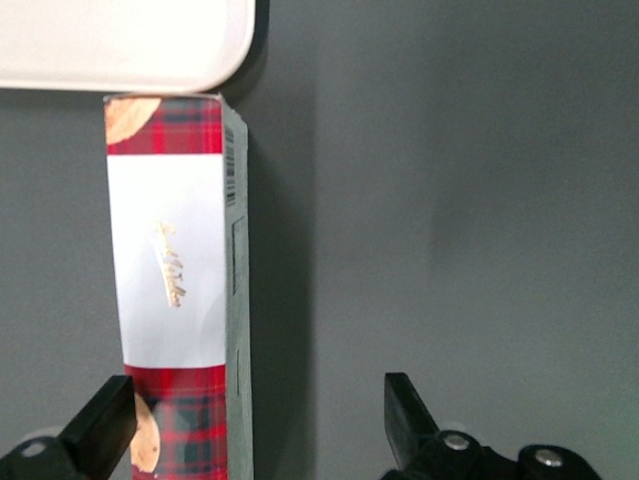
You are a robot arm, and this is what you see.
1. What's the left-right separation from the fingertips to the box near 176,286? Use a full sentence.
The TCP must translate sideways to align with the box near 176,286, by 26 mm to the left.
